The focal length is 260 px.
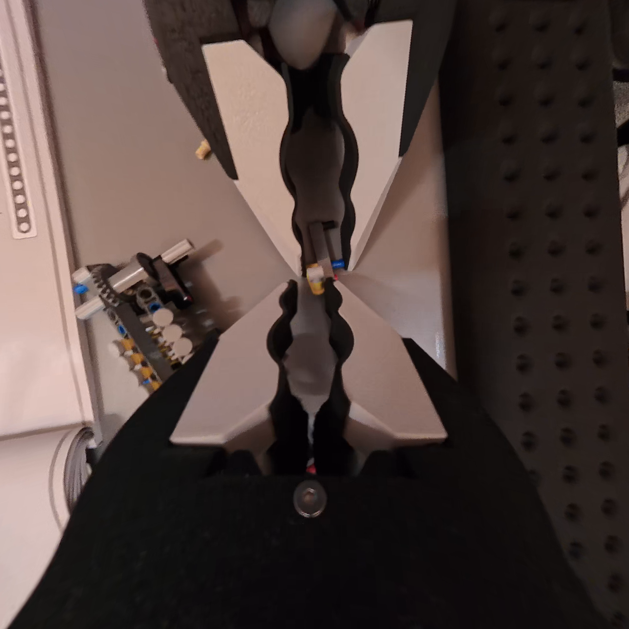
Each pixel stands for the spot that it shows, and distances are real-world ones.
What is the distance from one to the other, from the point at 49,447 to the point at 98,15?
244 mm

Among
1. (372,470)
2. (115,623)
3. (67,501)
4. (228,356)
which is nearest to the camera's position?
(115,623)

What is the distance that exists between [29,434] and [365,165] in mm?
228

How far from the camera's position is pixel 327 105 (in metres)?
0.161

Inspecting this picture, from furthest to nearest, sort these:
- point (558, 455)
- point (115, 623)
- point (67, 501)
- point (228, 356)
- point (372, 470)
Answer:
point (558, 455) → point (67, 501) → point (228, 356) → point (372, 470) → point (115, 623)

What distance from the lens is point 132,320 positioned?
127 mm

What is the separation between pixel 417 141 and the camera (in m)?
0.167

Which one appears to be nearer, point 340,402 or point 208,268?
point 340,402

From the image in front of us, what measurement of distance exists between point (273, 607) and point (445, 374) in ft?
0.222

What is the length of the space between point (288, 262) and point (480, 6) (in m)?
0.181

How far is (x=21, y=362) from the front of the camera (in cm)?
14.9

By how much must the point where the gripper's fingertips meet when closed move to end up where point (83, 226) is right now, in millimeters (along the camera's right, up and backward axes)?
(-136, 37, -2)

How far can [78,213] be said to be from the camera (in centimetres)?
15.5

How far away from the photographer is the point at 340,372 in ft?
0.266

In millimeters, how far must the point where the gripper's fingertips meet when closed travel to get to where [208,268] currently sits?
66

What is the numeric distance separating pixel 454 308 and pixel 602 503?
135mm

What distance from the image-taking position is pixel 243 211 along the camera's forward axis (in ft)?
0.526

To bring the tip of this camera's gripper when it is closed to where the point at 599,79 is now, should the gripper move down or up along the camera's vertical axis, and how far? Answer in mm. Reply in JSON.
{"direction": "up", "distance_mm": 121}

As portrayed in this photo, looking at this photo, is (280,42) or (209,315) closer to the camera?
(280,42)

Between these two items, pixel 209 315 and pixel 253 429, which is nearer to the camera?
pixel 253 429

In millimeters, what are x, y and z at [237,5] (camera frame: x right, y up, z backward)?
(-24, 95, -82)

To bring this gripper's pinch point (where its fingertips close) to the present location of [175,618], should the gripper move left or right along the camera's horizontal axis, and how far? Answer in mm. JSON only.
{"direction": "left", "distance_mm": 20}

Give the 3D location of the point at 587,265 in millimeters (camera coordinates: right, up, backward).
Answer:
(156, 28, -151)

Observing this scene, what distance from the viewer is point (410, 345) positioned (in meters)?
0.093

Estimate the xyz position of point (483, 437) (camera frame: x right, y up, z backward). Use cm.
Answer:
(4.1, -3.0, -6.4)

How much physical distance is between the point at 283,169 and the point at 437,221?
10.8cm

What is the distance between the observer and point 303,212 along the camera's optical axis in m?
0.162
